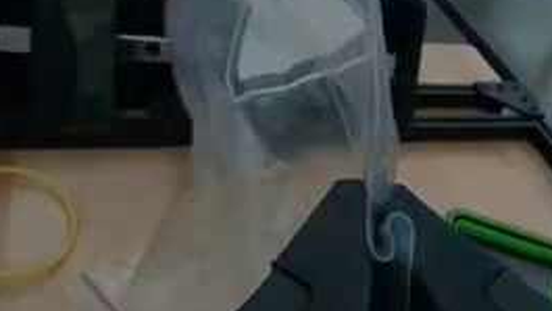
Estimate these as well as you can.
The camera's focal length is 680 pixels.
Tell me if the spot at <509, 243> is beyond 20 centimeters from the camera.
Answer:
Yep.
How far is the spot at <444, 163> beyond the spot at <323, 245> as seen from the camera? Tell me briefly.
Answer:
58.5 centimeters.
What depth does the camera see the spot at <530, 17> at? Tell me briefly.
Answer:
Depth: 280.2 centimeters.
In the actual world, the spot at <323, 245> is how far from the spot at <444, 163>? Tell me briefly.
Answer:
60.6 centimeters or so.
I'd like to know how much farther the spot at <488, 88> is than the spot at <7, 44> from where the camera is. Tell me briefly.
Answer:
I'd say 48.7 centimeters.
